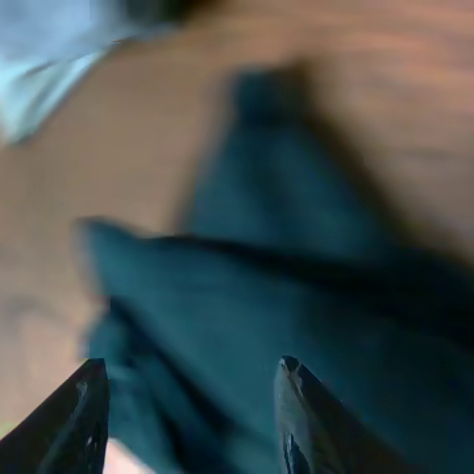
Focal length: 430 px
The black garment at pixel column 462, row 368 is to the right of the end effector, true?
yep
How far away along the pointing direction is the black garment at pixel column 462, row 368 from the gripper fingertips?
~21 mm
